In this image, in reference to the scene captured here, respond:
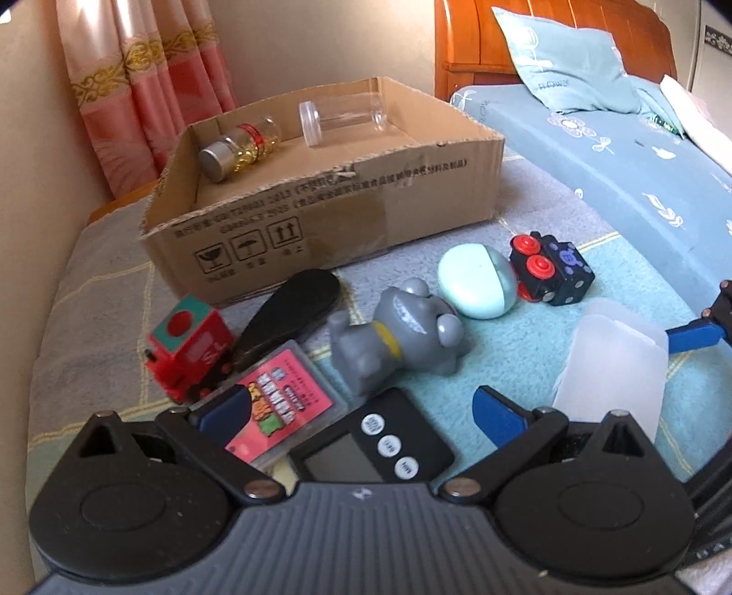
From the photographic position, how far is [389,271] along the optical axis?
0.239 m

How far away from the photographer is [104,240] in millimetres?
302

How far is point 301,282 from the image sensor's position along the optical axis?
222 mm

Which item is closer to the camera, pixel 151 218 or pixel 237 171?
pixel 151 218

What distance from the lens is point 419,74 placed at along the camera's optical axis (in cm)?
100.4

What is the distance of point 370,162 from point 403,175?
2.6 cm

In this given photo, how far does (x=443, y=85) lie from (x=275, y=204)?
1033 millimetres

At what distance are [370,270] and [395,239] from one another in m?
0.029

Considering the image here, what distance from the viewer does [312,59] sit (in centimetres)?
86.0

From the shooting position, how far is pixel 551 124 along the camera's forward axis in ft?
2.295

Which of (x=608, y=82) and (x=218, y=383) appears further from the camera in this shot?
(x=608, y=82)

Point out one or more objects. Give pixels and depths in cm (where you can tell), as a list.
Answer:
- red toy train (190, 353): 16.1 cm
- black digital timer (380, 449): 15.4 cm
- clear jar (343, 117)
- grey rubber toy animal (398, 330): 16.6 cm
- pink card case (279, 408): 17.0 cm
- small gold-labelled bottle (238, 149): 30.8 cm

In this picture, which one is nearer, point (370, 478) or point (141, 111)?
point (370, 478)

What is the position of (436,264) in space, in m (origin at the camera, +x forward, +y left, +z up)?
(0.241, -0.053, 0.031)

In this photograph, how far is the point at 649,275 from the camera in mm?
220

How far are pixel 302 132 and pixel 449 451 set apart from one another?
1.270ft

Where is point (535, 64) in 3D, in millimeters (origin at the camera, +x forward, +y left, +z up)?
(760, -540, 761)

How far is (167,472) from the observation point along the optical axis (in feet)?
0.192
